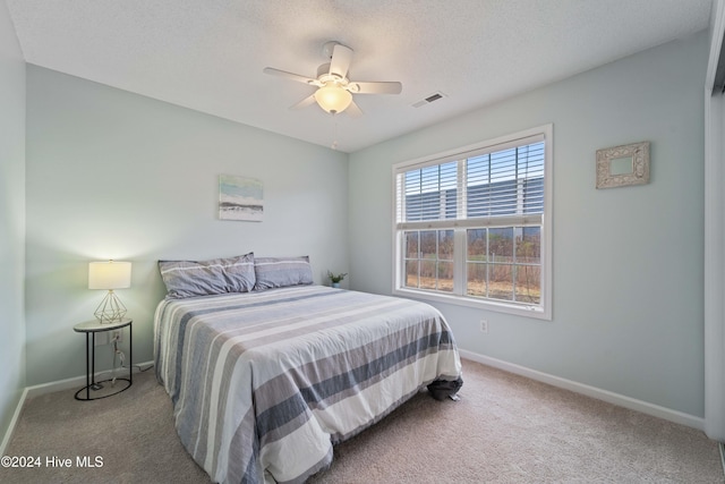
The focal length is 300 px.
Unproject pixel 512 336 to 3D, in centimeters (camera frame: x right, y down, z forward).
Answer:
(140, 88, 281)

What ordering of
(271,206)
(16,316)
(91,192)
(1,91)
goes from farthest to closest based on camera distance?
1. (271,206)
2. (91,192)
3. (16,316)
4. (1,91)

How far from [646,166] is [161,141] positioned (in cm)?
409

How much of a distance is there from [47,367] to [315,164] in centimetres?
333

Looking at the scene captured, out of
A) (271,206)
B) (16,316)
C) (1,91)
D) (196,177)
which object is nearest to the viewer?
(1,91)

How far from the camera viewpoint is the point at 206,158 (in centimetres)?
323

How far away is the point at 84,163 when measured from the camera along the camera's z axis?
256cm

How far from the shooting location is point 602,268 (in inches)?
92.0

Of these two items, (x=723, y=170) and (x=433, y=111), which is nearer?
(x=723, y=170)

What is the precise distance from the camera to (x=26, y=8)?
5.85ft

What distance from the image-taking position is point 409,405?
224cm

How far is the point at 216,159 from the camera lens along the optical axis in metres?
3.30

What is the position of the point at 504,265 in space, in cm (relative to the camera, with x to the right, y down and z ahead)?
(140, 23, 296)

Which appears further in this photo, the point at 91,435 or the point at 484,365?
the point at 484,365

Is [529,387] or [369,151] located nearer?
[529,387]

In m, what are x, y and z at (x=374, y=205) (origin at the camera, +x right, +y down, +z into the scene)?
(0.17, -0.51, 4.20)

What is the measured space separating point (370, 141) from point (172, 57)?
2.38 metres

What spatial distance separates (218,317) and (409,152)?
2841 millimetres

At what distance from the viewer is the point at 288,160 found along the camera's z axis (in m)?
3.91

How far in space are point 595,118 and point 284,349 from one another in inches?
111

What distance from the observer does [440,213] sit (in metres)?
3.49

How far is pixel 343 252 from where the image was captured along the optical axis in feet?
14.9

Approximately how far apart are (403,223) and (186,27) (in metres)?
2.78
